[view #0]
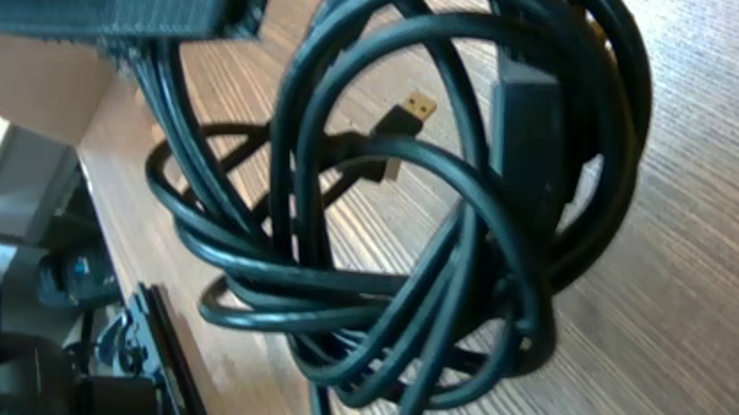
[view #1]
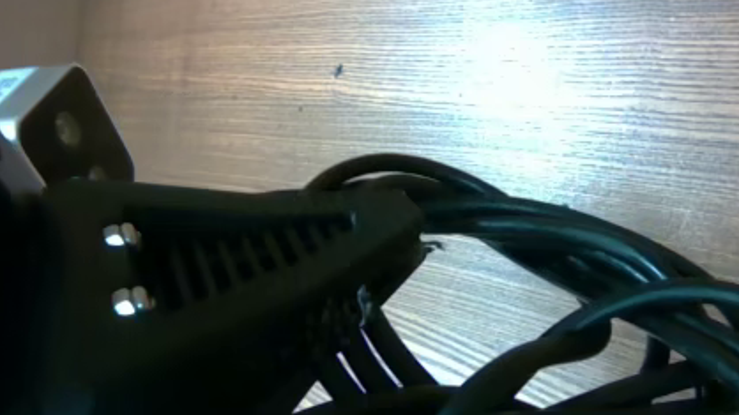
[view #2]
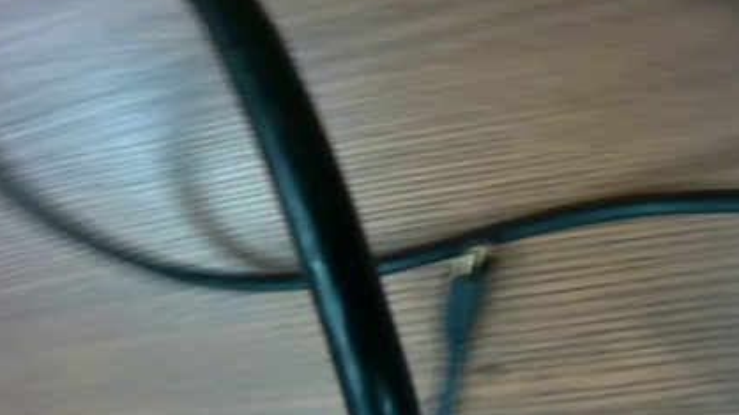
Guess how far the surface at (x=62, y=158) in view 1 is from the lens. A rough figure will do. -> The surface at (x=62, y=158) in view 1 sits about 157 mm away.
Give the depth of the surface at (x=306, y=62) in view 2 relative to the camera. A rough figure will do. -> Its depth is about 160 mm.
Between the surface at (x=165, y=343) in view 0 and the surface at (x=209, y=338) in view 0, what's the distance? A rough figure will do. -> Roughly 52 mm in a straight line.
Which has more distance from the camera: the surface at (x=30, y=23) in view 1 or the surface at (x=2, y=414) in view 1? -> Farther: the surface at (x=30, y=23) in view 1
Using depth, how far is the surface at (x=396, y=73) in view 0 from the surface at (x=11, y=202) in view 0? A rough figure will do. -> They're about 2375 mm apart.
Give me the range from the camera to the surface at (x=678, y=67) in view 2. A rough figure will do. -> About 132 mm from the camera.
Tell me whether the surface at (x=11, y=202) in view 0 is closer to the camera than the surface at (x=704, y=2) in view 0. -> Nope
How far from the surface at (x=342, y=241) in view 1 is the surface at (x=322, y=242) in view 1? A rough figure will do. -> It comes to 5 mm.
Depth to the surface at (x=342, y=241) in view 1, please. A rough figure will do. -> The surface at (x=342, y=241) in view 1 sits about 122 mm away.
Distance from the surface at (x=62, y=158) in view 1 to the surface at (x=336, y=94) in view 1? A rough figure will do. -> Somewhere around 249 mm.
